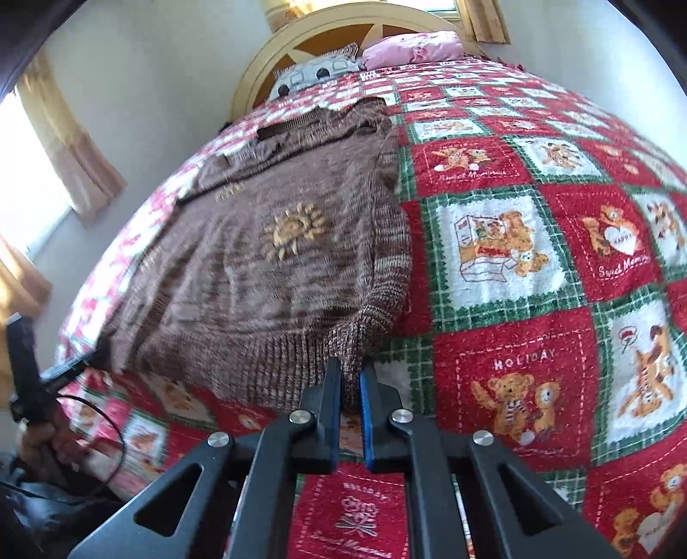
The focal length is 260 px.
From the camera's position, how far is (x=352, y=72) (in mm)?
1077

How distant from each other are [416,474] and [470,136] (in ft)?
0.893

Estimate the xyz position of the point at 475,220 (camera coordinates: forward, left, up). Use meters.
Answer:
(0.143, -0.080, 0.045)

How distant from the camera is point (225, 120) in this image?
1.684 meters

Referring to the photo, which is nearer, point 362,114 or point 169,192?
point 362,114

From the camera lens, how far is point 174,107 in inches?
59.39

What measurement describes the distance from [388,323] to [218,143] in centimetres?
107.5

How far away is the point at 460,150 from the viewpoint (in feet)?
0.624

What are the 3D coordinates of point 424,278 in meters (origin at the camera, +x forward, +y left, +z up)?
(0.138, -0.043, 0.009)

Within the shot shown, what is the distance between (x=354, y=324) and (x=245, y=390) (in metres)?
0.076

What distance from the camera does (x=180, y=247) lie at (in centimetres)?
26.8

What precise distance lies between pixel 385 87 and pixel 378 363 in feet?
2.424

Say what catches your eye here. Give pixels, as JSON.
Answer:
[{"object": "headboard", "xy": [344, 26]}]

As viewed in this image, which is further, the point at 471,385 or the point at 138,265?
the point at 138,265

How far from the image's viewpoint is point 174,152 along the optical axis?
1605 mm

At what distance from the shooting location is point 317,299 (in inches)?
5.78

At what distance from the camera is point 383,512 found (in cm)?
12.4

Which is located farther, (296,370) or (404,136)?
(404,136)
